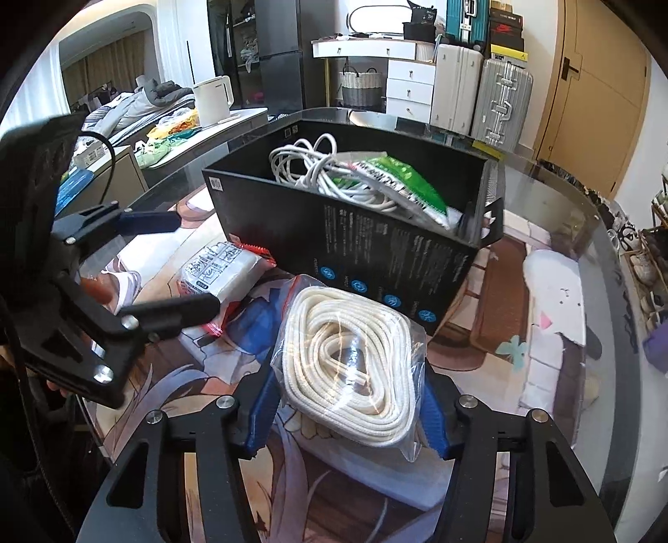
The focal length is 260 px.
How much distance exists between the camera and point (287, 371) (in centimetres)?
10.1

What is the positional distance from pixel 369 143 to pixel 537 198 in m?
0.277

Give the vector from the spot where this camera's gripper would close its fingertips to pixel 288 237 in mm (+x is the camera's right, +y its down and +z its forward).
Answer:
(-36, -68, 19)

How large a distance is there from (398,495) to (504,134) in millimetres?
1892

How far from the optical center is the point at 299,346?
0.109m

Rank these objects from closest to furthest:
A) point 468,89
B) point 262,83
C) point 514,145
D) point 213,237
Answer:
point 213,237, point 468,89, point 514,145, point 262,83

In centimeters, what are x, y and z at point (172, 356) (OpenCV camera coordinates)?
(-11.6, 4.5, 13.7)

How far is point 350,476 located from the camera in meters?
0.102

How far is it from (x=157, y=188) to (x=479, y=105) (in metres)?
1.802

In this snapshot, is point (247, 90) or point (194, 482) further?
point (247, 90)

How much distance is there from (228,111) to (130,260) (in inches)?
40.83

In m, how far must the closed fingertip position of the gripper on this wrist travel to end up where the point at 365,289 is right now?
0.042

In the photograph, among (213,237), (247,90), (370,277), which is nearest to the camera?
(370,277)

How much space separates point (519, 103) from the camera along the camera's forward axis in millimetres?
1004

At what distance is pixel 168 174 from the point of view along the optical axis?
642 mm

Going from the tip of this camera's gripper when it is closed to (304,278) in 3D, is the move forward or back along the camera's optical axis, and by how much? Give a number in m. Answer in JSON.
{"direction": "forward", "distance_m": 0.019}

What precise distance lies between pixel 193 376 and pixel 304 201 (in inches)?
4.79

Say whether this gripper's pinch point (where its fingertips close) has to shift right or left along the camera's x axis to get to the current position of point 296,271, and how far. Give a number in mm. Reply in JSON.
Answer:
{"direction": "left", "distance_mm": 36}

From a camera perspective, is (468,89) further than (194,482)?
Yes

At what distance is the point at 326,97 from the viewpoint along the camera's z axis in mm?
1852

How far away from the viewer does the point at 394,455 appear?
0.108m

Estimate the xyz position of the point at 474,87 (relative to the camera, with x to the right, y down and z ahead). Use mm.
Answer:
(823, -1303, 1106)

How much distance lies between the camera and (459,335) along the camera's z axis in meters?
0.150

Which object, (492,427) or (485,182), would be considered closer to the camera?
(492,427)

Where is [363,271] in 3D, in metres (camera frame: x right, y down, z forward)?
(0.009, -0.009, 0.138)

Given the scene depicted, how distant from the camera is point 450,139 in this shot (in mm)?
403

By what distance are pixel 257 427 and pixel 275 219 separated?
0.366 ft
